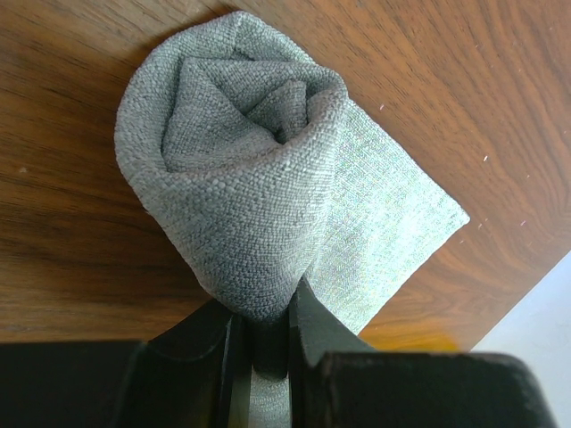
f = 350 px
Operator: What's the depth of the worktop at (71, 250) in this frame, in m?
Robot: 0.104
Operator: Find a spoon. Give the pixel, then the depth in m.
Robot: can't see any spoon
